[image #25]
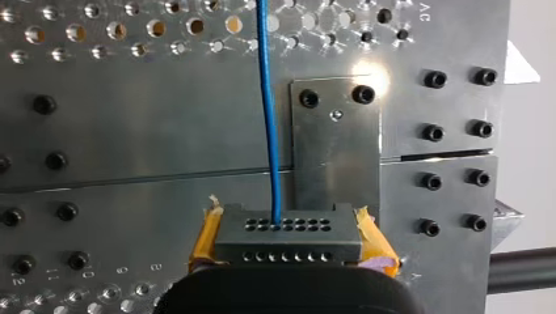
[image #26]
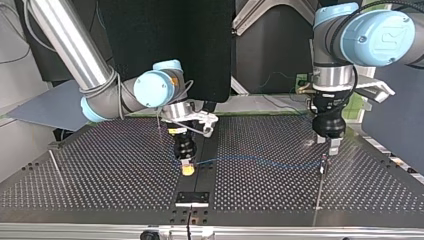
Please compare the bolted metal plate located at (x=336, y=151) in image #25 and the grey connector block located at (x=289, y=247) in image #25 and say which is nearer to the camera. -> It's the grey connector block.
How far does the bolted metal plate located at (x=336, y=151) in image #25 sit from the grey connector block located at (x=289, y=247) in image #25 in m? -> approx 0.125 m
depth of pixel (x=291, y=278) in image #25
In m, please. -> Maybe 0.081 m.
